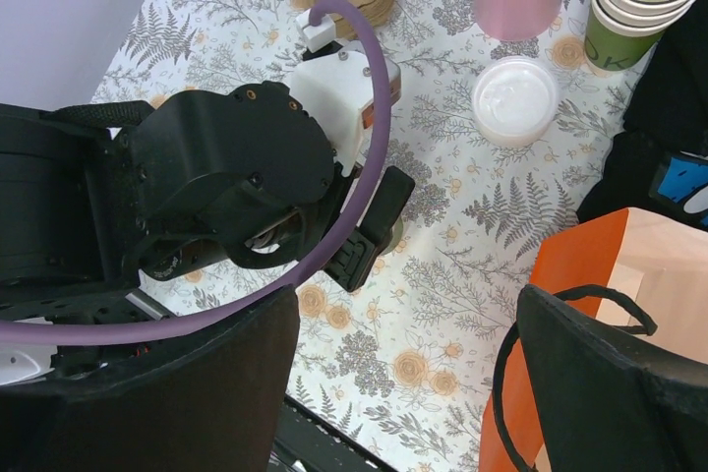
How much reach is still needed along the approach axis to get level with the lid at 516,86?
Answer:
34.6 cm in the pointing direction.
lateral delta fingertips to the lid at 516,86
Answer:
11.8 cm right, approximately.
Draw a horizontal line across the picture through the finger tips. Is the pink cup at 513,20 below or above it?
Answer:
The pink cup at 513,20 appears above the finger tips in the picture.
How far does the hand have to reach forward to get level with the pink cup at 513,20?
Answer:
That'd be 41.1 cm.
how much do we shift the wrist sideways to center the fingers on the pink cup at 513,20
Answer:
It's 11.7 cm right.
